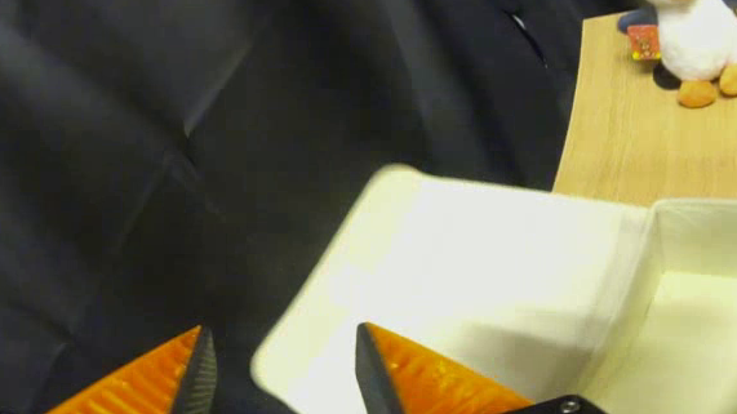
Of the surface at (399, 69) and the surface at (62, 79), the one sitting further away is the surface at (399, 69).
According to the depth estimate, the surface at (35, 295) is 45.7 centimetres from the camera.
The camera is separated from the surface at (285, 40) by 64.0 centimetres.
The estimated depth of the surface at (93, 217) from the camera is 50.2 centimetres.
